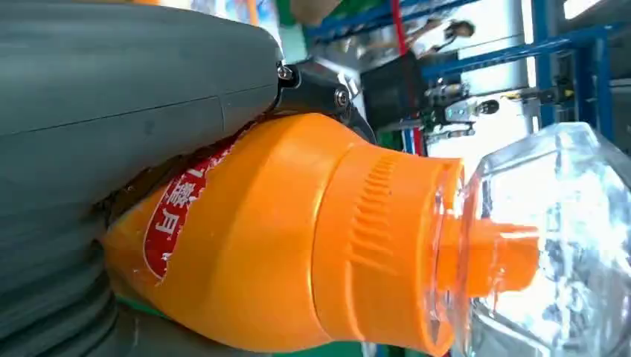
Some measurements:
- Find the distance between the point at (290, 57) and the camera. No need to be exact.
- 0.73 m
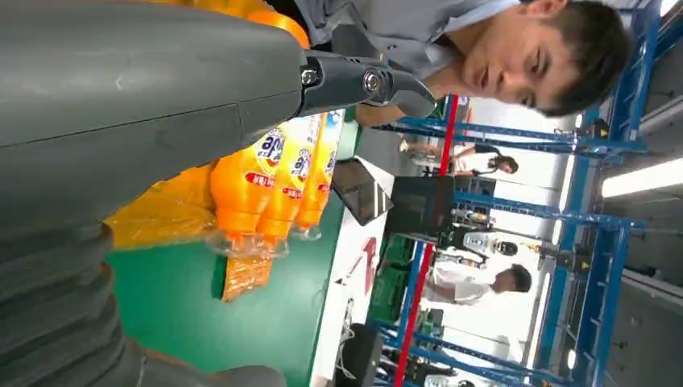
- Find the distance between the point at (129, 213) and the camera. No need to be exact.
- 0.33 m
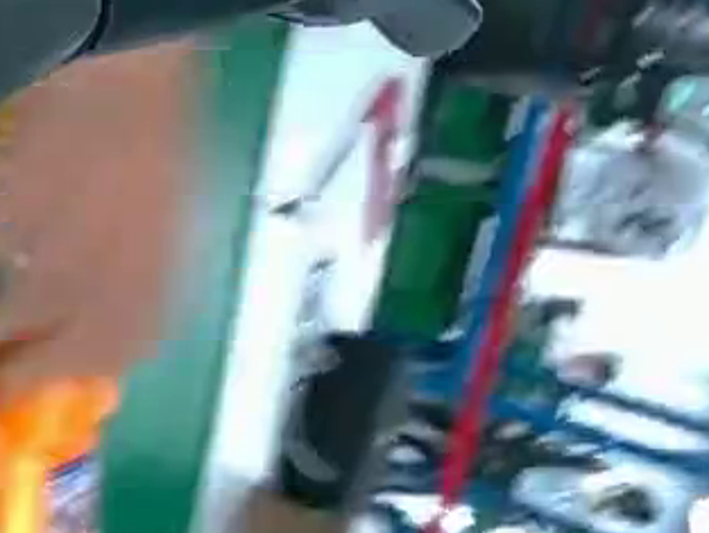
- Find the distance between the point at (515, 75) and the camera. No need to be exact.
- 1.88 m
